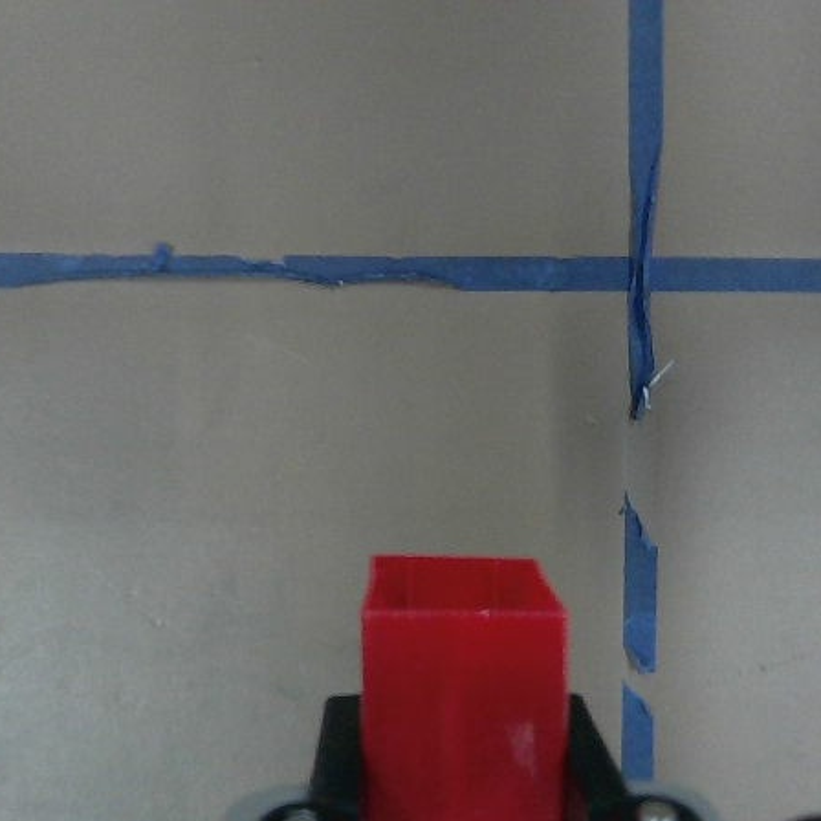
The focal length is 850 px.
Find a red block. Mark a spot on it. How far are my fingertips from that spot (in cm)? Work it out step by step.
Where the fingertips would meet: pixel (453, 746), depth ≈ 16.0 cm
Red block: pixel (462, 633), depth ≈ 12.4 cm
Ahead = object depth - fingertip depth = 12.4 - 16.0 = -3.6 cm
Right of the fingertips ≈ -0.1 cm
Down from the fingertips ≈ -2.9 cm
Total distance = sqrt(ahead^2 + right^2 + down^2) = sqrt((-3.6)^2 + (-0.1)^2 + (-2.9)^2) = 4.6 cm
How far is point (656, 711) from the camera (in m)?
0.262
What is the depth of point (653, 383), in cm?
25.4
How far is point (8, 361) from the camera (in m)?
0.246
